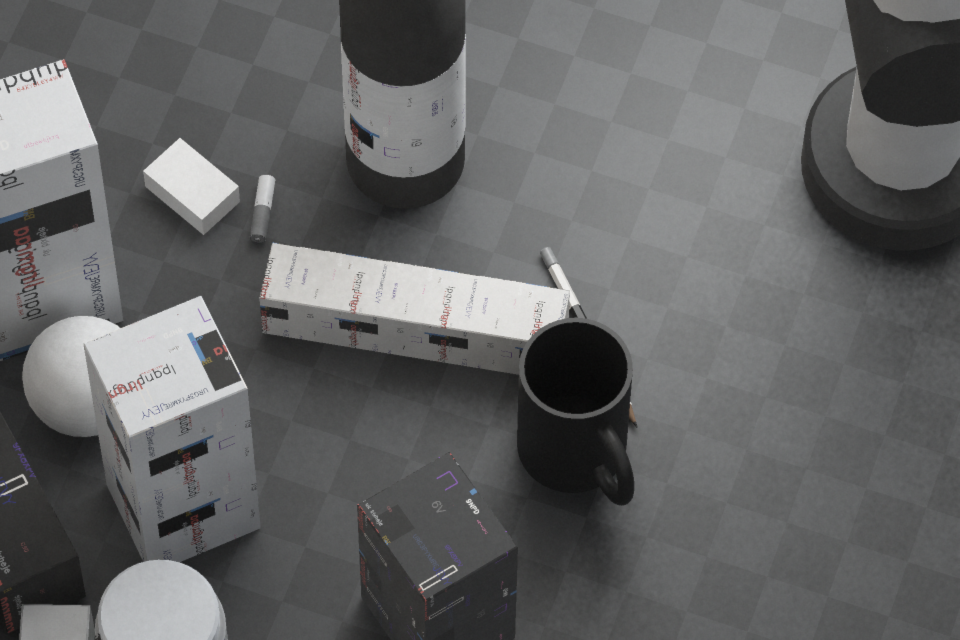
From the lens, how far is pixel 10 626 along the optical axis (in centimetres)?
255.3

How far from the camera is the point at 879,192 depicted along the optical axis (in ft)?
8.750

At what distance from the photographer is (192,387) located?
242.8 cm

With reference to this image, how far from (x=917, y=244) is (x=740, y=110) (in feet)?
0.493

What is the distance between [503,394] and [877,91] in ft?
1.010

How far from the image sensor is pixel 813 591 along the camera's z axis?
2.577 meters

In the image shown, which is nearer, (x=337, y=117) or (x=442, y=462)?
(x=442, y=462)

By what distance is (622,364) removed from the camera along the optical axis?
8.380ft

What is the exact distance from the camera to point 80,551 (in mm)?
2587

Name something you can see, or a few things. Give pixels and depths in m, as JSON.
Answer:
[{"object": "mug", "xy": [576, 409], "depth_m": 2.629}, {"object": "box", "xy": [174, 433], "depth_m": 2.435}]

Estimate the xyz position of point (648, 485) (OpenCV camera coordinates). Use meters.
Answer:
(0.103, 0.101, 2.609)

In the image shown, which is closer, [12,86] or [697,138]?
[12,86]

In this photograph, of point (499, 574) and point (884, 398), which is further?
point (884, 398)

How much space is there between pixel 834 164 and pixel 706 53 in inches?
5.22

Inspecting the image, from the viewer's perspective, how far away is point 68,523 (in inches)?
102.18

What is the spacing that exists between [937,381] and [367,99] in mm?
396

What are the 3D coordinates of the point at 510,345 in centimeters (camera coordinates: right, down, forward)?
(1.9, 1.6, 261.1)

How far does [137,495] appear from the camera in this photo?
248.0 cm
